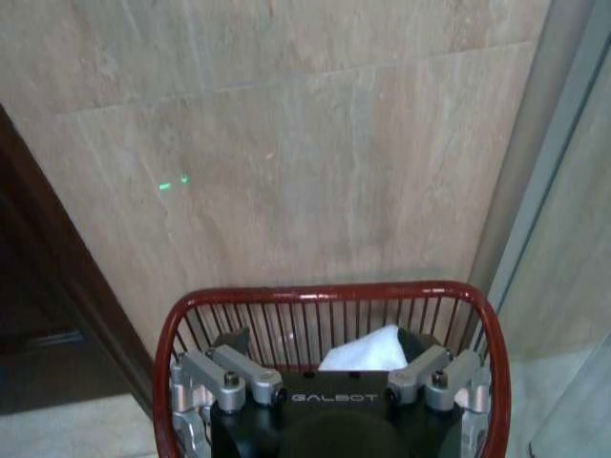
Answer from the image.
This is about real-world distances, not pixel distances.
Could you work out the distance between pixel (x=85, y=68) and pixel (x=346, y=122)?
My estimate is 23.2 cm.
Pixel (x=432, y=129) and pixel (x=210, y=90): distance?
Looks like 21.6 cm.
Work out which of pixel (x=240, y=269) and pixel (x=432, y=129) is closer to the camera.
The nearer one is pixel (x=432, y=129).
Tell me how far into the scene pixel (x=346, y=122) sits, measured from the camera.
The depth is 30.4 cm.
Can you tell if pixel (x=85, y=68) is more than 20 cm away from the camera? Yes or no?
Yes
Which sits closer to the camera, pixel (x=220, y=267) or pixel (x=308, y=150), in this frame?
Closer: pixel (x=308, y=150)
is pixel (x=210, y=90) closer than 10 cm to the camera
Yes or no?
No
